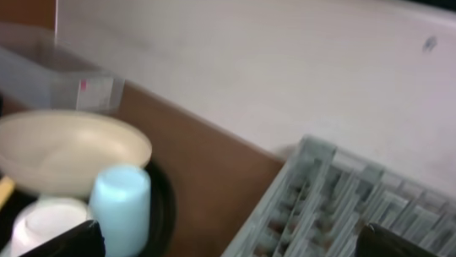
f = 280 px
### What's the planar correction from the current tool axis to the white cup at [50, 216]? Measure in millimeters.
Aligning the claw with the white cup at [50, 216] in the gripper frame takes 150 mm to the left and 84 mm down.

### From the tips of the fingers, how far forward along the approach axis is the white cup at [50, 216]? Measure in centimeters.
10.4 cm from the fingertips.

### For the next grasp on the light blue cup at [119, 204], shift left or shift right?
Going by the photo, left.

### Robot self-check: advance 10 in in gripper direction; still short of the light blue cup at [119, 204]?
no

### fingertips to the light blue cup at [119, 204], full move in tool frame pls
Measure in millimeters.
It's 114 mm to the left, 107 mm down and 150 mm forward.

